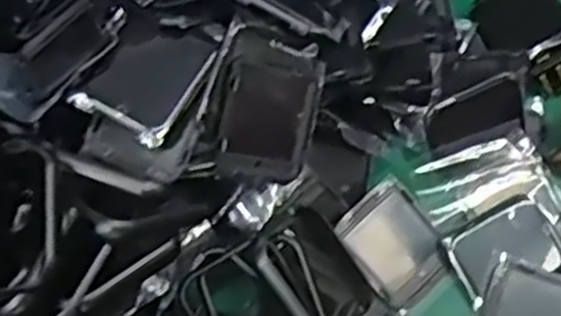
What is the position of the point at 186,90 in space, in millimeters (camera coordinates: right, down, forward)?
(-29, -21, 244)

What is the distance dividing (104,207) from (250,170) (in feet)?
0.15

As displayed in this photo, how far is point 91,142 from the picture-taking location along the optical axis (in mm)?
247

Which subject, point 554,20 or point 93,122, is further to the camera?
point 554,20

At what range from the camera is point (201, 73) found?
245 millimetres

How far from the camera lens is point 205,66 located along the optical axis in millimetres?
246

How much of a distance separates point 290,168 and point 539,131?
101mm

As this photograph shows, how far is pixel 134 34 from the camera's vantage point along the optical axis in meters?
0.25

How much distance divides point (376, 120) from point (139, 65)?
0.09 meters

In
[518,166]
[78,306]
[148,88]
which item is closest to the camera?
[78,306]

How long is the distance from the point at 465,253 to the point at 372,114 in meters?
0.07

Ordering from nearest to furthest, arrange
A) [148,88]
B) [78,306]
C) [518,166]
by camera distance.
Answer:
[78,306]
[148,88]
[518,166]

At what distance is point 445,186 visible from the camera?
272 mm

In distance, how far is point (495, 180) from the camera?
0.27 metres

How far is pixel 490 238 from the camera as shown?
0.26 m

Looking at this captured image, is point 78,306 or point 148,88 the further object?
point 148,88

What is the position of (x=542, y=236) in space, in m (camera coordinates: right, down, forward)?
(0.095, 0.028, 0.264)

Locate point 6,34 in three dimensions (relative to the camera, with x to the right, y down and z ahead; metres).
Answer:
(-0.093, -0.042, 0.272)

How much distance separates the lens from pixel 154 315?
0.24 m

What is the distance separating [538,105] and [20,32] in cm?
19.1

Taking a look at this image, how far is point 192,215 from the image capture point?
24.3 cm

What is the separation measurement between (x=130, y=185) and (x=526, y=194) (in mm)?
138

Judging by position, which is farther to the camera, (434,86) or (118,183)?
(434,86)
